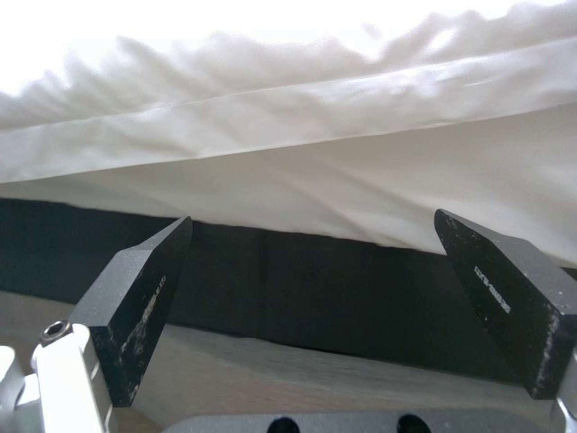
### Less than 60 centimetres between the lens and the spot at pixel (472, 96)?
yes

### Find the depth of the spot at pixel (88, 150).
about 30.7 centimetres

### Work out how far the spot at pixel (354, 213) is from the camera's viewpoint.
about 35.6 centimetres

### How far off is the spot at pixel (147, 151) from whoever took this picture?
about 30.0 centimetres

### Need the farther of the spot at pixel (286, 85) and the spot at pixel (45, 160) from the camera.
the spot at pixel (45, 160)

### does the spot at pixel (103, 46) sit further than 20 centimetres away from the lens
yes

